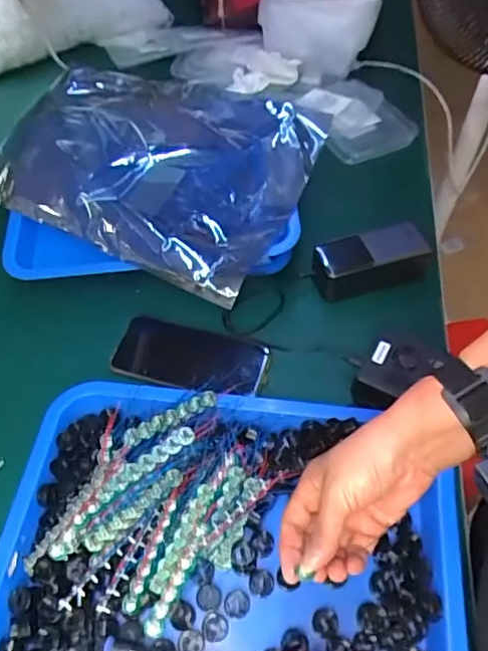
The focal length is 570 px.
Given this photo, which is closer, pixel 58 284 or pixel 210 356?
pixel 58 284

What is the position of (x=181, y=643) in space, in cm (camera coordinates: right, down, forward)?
(-5.1, 25.6, 45.4)

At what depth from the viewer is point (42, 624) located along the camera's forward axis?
45.5 cm

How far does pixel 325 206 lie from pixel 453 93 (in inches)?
21.52

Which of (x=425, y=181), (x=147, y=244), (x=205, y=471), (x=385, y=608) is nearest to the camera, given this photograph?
(x=385, y=608)

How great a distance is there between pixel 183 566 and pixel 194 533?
27 mm

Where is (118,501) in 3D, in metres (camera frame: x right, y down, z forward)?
(-0.106, 0.150, 0.481)

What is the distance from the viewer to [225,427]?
549 mm

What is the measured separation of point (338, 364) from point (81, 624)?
1.109ft

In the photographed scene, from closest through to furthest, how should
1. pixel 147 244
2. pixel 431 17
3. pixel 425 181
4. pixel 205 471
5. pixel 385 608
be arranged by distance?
pixel 385 608 → pixel 205 471 → pixel 147 244 → pixel 431 17 → pixel 425 181

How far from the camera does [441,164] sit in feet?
3.336

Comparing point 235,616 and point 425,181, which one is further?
point 425,181

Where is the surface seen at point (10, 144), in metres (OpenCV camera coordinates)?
(-0.276, -0.214, 0.673)

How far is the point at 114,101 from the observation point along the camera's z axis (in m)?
0.676

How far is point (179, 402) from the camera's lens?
554 mm

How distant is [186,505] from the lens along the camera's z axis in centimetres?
49.6

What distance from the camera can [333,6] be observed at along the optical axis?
0.750 m

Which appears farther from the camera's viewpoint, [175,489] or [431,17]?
[431,17]

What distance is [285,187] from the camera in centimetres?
64.3

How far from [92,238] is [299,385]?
27.4cm

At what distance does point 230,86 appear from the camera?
87.1cm

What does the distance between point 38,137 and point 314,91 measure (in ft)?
1.356

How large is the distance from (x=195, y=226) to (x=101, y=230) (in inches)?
4.03
